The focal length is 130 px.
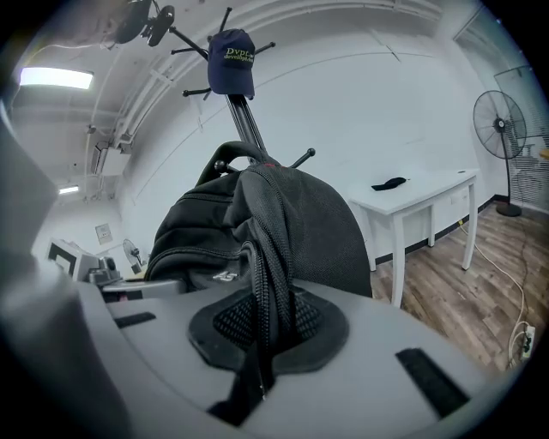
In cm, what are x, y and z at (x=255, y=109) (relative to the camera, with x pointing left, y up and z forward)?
(20.0, 108.1, 108.6)

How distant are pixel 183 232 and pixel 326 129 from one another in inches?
50.08

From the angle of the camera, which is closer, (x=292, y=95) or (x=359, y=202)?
(x=359, y=202)

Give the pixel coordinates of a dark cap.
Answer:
(229, 61)

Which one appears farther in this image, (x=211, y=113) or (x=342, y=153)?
(x=211, y=113)

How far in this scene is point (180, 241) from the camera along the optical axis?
0.149 meters

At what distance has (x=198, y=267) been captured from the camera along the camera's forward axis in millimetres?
143

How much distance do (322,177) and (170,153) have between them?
2.074 metres

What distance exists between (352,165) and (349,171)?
0.055 metres

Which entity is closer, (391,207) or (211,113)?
(391,207)

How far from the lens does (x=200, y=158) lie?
4.431 ft

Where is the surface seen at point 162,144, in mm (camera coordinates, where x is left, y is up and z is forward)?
(1765, 1126, 1497)

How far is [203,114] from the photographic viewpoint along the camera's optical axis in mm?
1231

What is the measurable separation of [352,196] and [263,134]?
100.9cm

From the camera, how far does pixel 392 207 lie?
0.496 metres

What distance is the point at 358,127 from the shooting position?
2.912 ft

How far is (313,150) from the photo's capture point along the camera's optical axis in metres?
0.291

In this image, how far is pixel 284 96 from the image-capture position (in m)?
0.988

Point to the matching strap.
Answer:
(266, 256)
